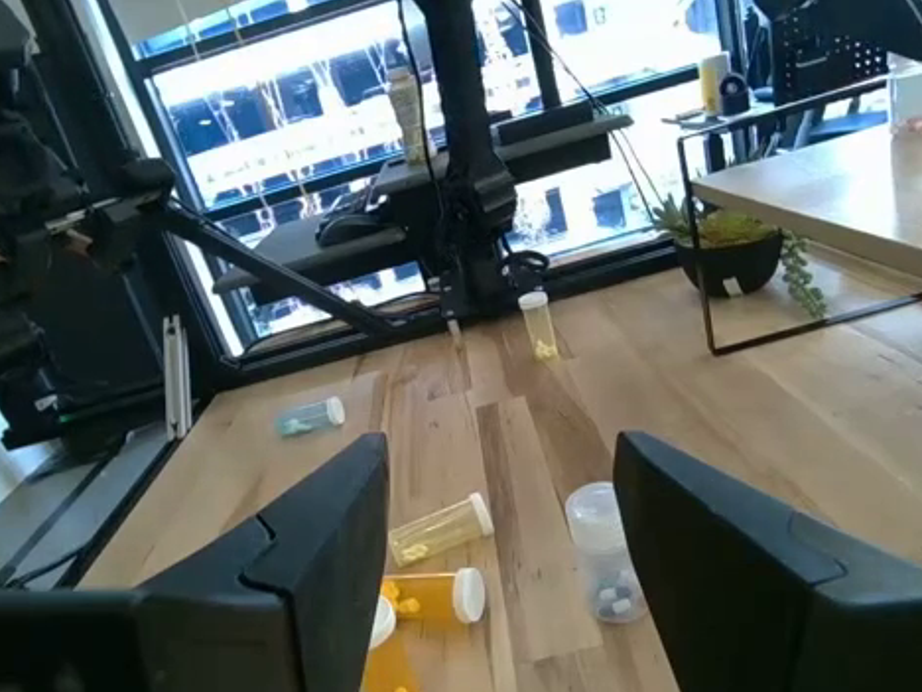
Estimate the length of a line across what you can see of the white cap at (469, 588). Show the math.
True size: about 2.7 cm
Endpoints: (469, 568), (469, 623)
Apparent size = 623 - 568 = 55 px
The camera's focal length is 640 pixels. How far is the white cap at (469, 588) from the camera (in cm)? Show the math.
Distance from the camera = focal length * true size / apparent size = 640 * 2.7 / 55 = 31.4 cm
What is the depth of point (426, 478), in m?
0.47
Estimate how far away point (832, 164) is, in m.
0.41
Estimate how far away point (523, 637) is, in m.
0.31
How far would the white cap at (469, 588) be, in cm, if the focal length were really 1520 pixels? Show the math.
Distance from the camera = focal length * true size / apparent size = 1520 * 2.7 / 55 = 74.6 cm
